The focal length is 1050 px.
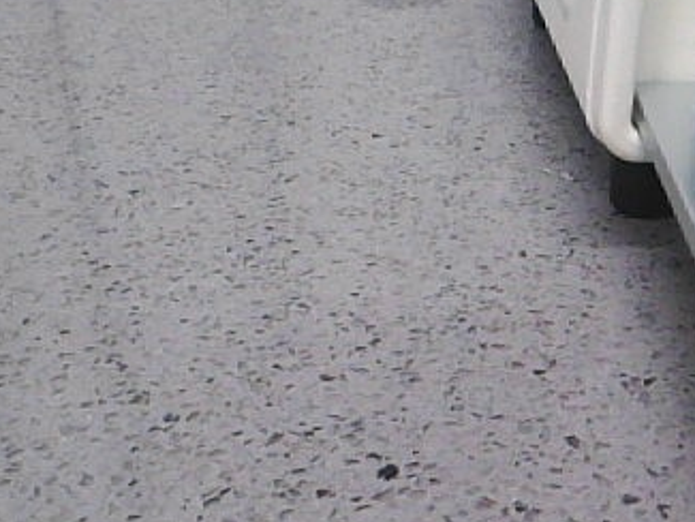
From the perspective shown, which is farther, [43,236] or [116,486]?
[43,236]

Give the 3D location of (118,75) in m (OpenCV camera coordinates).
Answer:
(-0.077, -0.063, 0.378)

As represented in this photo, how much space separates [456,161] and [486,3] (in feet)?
0.468

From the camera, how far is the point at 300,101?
35.3 centimetres

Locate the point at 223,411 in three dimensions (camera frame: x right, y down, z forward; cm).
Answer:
(-2.5, 3.1, 21.8)

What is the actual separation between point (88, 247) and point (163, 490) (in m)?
0.097

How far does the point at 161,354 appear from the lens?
237 millimetres

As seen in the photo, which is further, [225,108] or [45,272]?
[225,108]

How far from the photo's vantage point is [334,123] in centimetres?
33.6

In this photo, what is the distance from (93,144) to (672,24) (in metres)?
0.181

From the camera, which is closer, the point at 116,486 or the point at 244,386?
the point at 116,486

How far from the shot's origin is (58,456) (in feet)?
0.691

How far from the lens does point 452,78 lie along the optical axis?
0.363 meters

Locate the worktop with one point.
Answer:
[172, 274]

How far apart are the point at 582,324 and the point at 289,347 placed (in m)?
0.066

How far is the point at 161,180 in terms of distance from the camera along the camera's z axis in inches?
12.14

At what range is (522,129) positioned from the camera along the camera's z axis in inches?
12.77

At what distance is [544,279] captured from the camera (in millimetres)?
251
